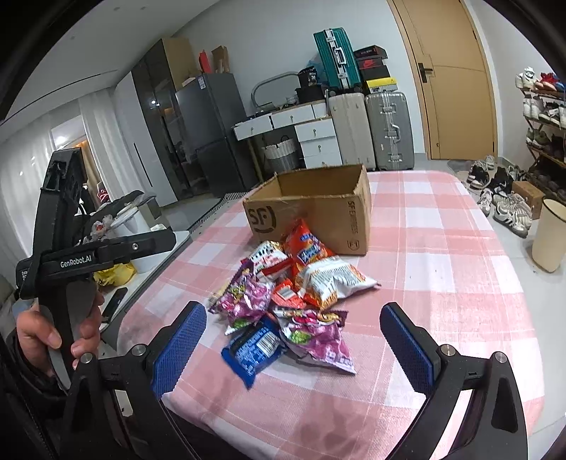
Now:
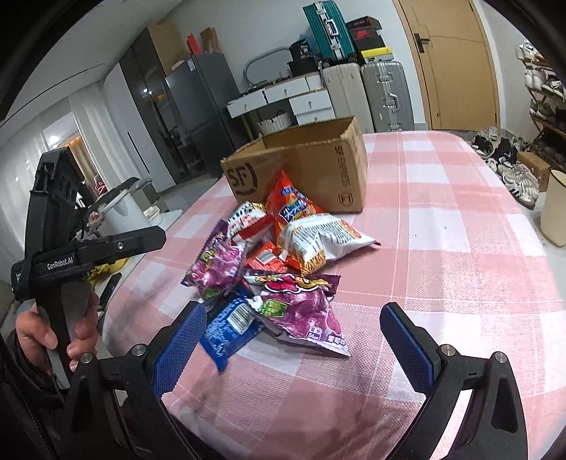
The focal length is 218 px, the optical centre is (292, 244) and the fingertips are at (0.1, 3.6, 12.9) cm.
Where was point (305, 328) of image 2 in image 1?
[322, 353]
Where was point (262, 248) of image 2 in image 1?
[281, 284]
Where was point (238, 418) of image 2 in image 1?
[265, 424]
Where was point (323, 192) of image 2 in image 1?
[334, 238]
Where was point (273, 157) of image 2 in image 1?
[293, 204]
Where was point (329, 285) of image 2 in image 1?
[339, 318]
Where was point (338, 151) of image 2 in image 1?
[350, 205]
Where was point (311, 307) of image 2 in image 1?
[328, 336]
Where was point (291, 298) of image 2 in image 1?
[314, 330]
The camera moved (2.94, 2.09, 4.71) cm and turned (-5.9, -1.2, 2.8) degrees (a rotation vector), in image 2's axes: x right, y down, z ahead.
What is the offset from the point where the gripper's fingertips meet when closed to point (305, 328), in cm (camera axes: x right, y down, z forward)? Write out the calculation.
In image 1: (322, 353)
Lens distortion: too large to triangulate
Depth by eye ≈ 15.6 cm
Right of the camera ≈ 0.9 cm
Down from the camera ≈ 6.4 cm
From the fingertips = (right, down, depth) - fingertips = (0.9, 6.4, 15.6) - (0.1, 3.6, 12.9) = (0.8, 2.8, 2.7) cm
Between the fingers? no
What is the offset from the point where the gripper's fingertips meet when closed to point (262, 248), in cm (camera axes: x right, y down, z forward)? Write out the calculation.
In image 1: (281, 284)
Lens distortion: small
With the camera's turn undone = (281, 284) rotated by (5.9, 1.2, -2.8) degrees = (287, 262)
Disparity in x = 287 - 262 = 25 px
Pixels from centre = 287 - 292 = -5 px
Depth = (focal length * move right - pixels from centre * move ahead) / disparity = (218 * 2.94 - (-5) * 4.71) / 25 = (640.92 - (-23.55)) / 25 = 664.47 / 25 = 26.6 cm
Right of the camera = (x - centre x) * depth / focal length = (262 - 292) * 26.6 / 218 = -3.7 cm
Down from the camera = (y - centre y) * depth / focal length = (248 - 244) * 26.6 / 218 = 0.5 cm
From the fingertips = (right, down, depth) - fingertips = (-3.7, 0.5, 26.6) - (0.1, 3.6, 12.9) = (-3.8, -3.1, 13.7) cm
Between the fingers? no
